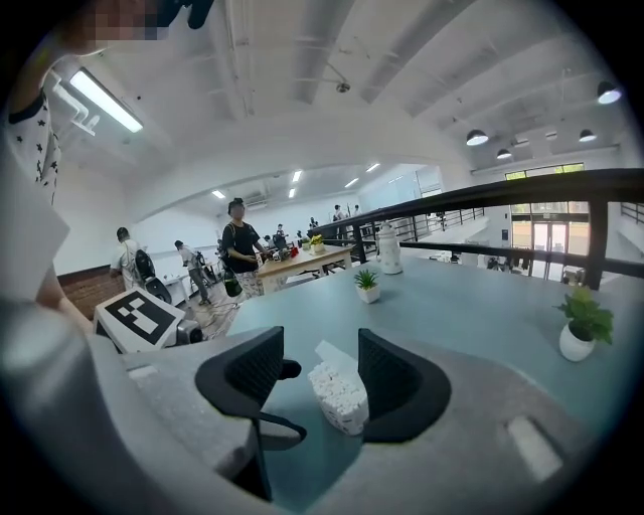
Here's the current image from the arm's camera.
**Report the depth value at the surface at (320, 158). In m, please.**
Roughly 2.63 m.

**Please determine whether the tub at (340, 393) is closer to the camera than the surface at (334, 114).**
Yep

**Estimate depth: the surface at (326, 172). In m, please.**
Maybe 4.77 m.

